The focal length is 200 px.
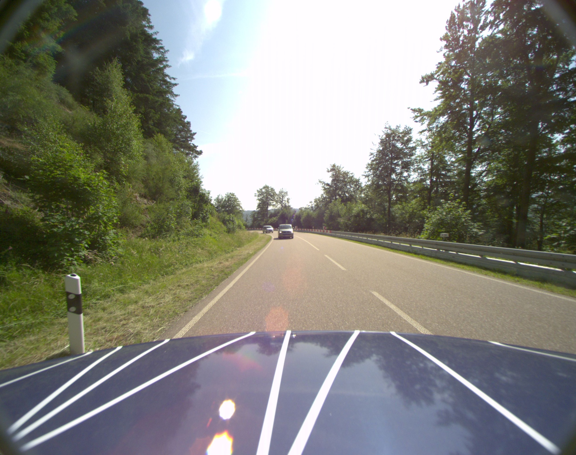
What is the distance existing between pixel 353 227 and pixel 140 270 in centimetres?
2375

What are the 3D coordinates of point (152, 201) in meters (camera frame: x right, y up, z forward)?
(-8.57, 1.78, 12.68)

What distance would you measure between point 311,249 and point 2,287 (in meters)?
12.7

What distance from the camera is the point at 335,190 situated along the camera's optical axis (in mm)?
54746

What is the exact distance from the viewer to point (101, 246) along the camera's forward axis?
641 centimetres

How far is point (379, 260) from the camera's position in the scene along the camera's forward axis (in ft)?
30.2

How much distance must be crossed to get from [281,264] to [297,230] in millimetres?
43130

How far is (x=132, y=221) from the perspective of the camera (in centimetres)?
922

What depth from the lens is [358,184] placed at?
5121 cm

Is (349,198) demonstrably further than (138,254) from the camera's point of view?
Yes

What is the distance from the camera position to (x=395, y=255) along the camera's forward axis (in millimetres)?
10471

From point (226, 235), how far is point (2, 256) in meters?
16.2

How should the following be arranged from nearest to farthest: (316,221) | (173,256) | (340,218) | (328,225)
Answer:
1. (173,256)
2. (340,218)
3. (328,225)
4. (316,221)

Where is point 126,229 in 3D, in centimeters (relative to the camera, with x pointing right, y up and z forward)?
(-714, 2, 887)

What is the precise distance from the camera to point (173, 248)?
32.2 ft

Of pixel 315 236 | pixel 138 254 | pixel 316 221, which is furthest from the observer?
pixel 316 221

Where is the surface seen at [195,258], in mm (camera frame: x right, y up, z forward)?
(-4290, -1326, 9250)

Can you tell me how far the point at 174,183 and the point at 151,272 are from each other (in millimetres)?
10782

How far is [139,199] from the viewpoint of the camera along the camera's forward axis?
37.5 feet

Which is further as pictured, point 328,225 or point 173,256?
point 328,225

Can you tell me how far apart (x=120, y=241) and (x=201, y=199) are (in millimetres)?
10702

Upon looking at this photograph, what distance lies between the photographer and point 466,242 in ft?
40.5

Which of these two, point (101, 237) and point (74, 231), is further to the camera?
point (101, 237)
